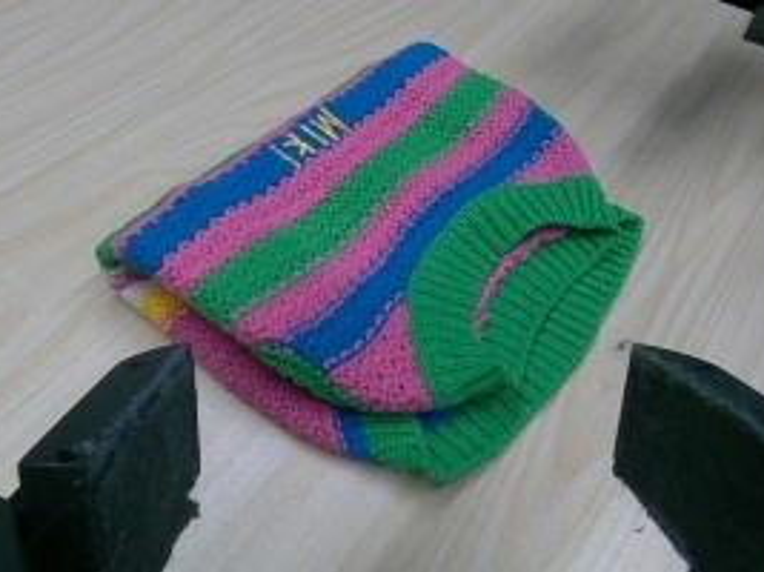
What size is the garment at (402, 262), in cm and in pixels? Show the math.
Real size ~ 13.1 cm
Edge pixels: (259, 141), (554, 390)
Size in pixels = sqrt((554 - 259)**2 + (390 - 141)**2) = 386 px
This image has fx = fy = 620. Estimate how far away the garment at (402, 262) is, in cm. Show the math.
Distance from the camera = focal length * real size / size in pixels = 620 * 13.1 / 386 = 21.0 cm
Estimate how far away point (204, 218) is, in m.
0.19
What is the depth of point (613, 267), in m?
0.23
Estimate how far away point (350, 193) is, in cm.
21.8
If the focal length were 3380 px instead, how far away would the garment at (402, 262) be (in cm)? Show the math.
Distance from the camera = focal length * real size / size in pixels = 3380 * 13.1 / 386 = 114.7 cm
